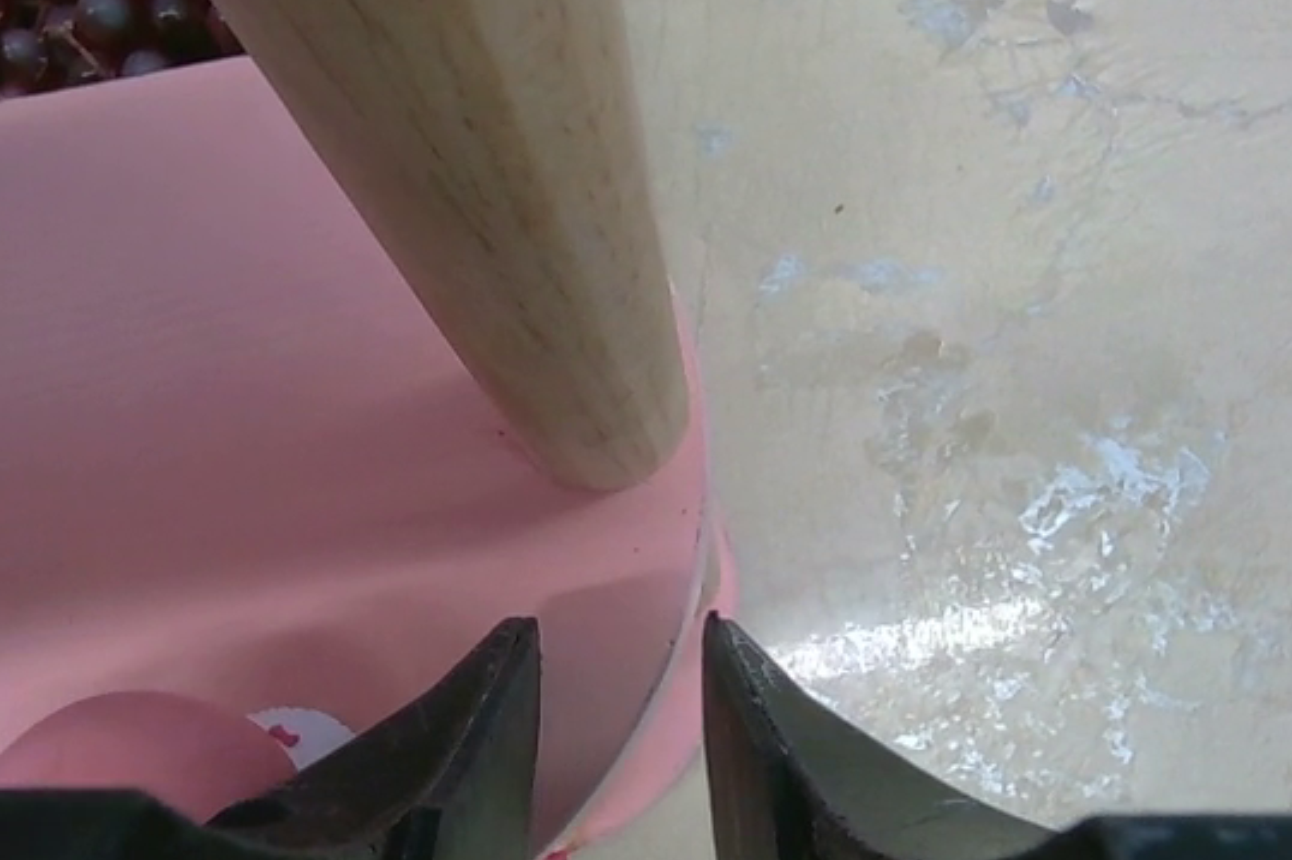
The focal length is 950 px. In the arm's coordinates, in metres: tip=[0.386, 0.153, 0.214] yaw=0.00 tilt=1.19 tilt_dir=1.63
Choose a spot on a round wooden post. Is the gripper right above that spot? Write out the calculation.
Round wooden post: at (452, 70)
Going straight down, the gripper lands at: (617, 639)
Offset right in the picture ≈ 0.006 m, ignoring height (the point only appears left of the landing spot because of the viewpoint)
Offset up in the picture ≈ 0.019 m
Picture right, in the arm's axes = (cos(yaw), sin(yaw)) = (cos(0.00), sin(0.00)) = (1.000, 0.000)
Picture up, in the arm's axes = (-sin(yaw), cos(yaw)) = (0.000, 1.000)
Move = offset right * picture right + offset up * picture up = 0.006 * (1.000, 0.000) + 0.019 * (0.000, 1.000) = (0.006, 0.019) m
New position = tip + move = (0.386, 0.153) + (0.006, 0.019) = (0.392, 0.172) m
Length of the move = sqrt(0.006^2 + 0.019^2) = 0.01992 m
Lined up (within 0.02 m)? 0.01992 < 0.02, so yes
